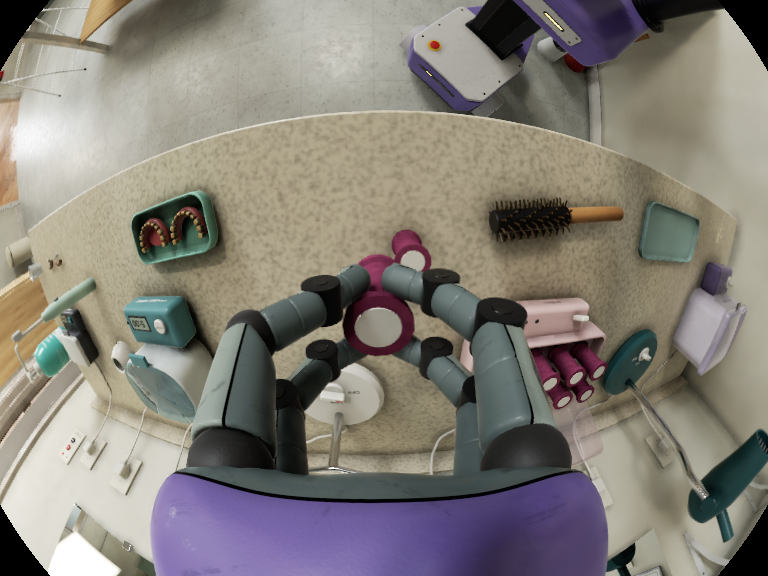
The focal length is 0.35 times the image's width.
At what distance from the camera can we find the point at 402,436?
448 mm

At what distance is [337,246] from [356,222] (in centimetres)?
3.5

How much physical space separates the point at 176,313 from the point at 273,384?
0.336m

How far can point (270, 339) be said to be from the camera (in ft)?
0.260

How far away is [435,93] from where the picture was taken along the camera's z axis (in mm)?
889

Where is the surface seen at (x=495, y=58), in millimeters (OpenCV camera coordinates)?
(388, -799, 622)

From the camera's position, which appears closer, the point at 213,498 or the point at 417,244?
the point at 213,498

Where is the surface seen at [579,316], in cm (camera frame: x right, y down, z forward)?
(26.0, 3.8, 28.6)

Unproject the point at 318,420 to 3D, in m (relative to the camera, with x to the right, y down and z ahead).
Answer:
(-0.117, 0.236, 0.423)

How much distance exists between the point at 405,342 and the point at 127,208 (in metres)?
0.435

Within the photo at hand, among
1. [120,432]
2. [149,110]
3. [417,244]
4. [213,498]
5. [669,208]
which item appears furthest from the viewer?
[149,110]

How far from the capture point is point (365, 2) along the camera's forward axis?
67.5cm

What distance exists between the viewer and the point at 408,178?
0.262 m

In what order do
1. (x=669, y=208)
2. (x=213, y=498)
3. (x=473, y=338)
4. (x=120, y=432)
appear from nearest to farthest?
(x=213, y=498) → (x=473, y=338) → (x=669, y=208) → (x=120, y=432)

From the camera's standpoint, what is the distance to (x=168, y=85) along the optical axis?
749 mm

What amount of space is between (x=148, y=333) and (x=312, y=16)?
4.353 feet

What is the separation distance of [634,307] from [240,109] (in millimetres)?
1489

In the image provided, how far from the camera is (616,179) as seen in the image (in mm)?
251

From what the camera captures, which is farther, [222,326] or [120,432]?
[120,432]

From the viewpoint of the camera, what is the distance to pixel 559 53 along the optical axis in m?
0.670

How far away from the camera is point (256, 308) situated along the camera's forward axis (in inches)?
12.75

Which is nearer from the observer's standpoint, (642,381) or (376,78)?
(642,381)

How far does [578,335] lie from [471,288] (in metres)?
0.185
